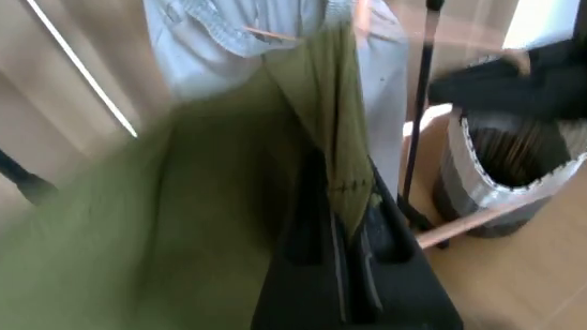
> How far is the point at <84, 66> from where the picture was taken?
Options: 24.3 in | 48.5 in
24.3 in
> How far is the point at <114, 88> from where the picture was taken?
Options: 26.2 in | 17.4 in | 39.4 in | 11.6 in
26.2 in
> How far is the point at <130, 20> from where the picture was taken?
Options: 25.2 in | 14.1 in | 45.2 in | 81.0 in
25.2 in
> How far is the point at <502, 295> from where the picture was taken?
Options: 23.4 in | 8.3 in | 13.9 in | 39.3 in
39.3 in
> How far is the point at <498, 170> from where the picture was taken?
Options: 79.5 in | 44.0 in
44.0 in
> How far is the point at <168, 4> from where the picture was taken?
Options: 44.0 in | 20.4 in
20.4 in
